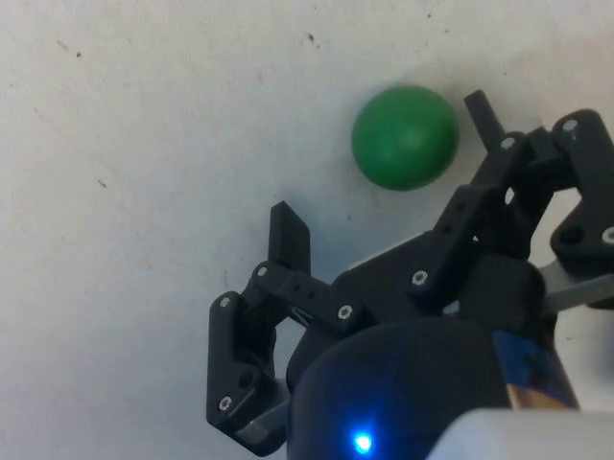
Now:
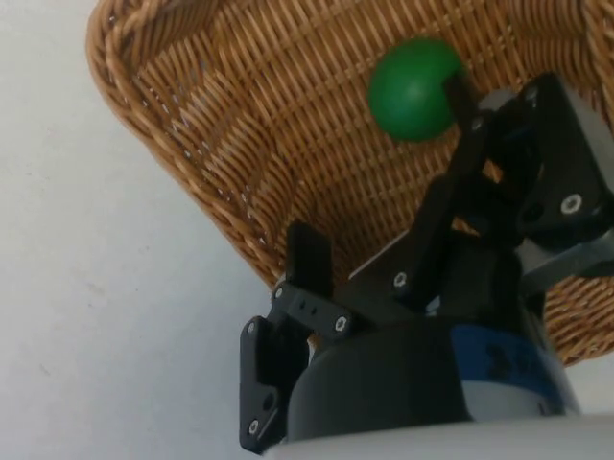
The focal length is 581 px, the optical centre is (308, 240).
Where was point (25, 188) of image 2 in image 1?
[409, 31]
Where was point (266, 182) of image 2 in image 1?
out of view
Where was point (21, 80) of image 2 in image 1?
out of view
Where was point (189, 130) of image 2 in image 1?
out of view
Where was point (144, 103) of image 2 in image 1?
out of view
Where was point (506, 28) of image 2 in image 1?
out of view
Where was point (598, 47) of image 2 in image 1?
out of view
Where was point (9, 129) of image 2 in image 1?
out of view
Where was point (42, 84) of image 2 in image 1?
out of view
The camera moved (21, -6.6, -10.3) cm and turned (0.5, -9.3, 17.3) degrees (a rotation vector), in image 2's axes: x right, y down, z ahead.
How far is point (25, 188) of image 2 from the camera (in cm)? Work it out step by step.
Same point in image 1: (409, 31)
Lens distortion: small
With the camera's turn undone = (409, 31) rotated by (-0.5, 9.3, -17.3) degrees = (438, -6)
Shift in x = 438 − 25 = 413 px
Pixels from centre = 438 − 308 = 130 px
Depth = (focal length × move right − pixels from centre × move ahead) ÷ shift = (581 × 21 − 130 × (-10.3)) ÷ 413 = (12201 − (-1339)) ÷ 413 = 13540 ÷ 413 = 32.8 cm
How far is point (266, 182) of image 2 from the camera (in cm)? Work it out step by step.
Same point in image 1: out of view, so can't triangulate
Estimated depth ≈ 29.4 cm
